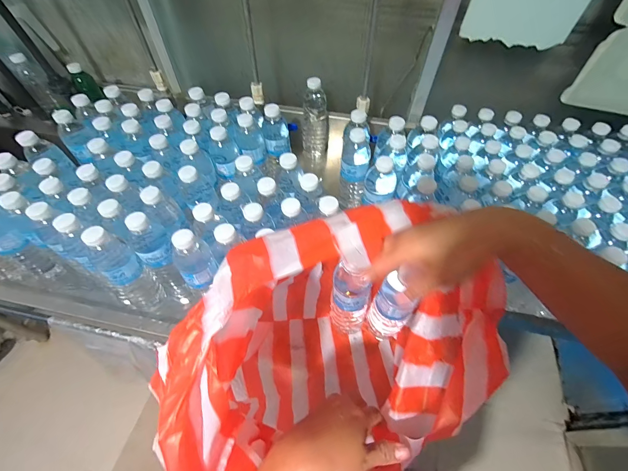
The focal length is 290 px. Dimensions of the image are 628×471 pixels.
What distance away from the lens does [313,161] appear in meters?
0.834

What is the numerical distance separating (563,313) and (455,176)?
396mm

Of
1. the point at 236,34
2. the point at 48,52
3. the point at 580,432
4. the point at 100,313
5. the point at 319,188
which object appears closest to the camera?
the point at 319,188

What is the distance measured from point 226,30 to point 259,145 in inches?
14.09

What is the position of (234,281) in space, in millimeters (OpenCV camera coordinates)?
(-60, 35, 225)

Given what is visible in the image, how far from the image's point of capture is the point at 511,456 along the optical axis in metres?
1.179

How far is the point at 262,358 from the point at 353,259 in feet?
1.100

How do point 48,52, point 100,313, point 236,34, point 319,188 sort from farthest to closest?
point 48,52 → point 236,34 → point 100,313 → point 319,188

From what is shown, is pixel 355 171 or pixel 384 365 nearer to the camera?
pixel 384 365

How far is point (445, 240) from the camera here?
255mm

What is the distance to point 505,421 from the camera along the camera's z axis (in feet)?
4.057

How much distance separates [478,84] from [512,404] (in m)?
1.285

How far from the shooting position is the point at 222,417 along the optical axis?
0.211 m

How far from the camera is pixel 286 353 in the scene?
527mm

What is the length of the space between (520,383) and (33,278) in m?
1.718

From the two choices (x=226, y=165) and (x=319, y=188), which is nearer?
(x=319, y=188)

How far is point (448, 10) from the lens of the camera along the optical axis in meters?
0.591

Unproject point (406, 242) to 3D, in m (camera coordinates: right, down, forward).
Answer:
(0.087, 0.007, 0.277)

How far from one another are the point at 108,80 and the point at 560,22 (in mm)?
1278

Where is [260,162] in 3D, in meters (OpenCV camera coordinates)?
(-0.120, -0.161, 0.653)

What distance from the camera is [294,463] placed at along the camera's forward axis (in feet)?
0.849

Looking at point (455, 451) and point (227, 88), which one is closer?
point (227, 88)

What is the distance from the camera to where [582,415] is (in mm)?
1177
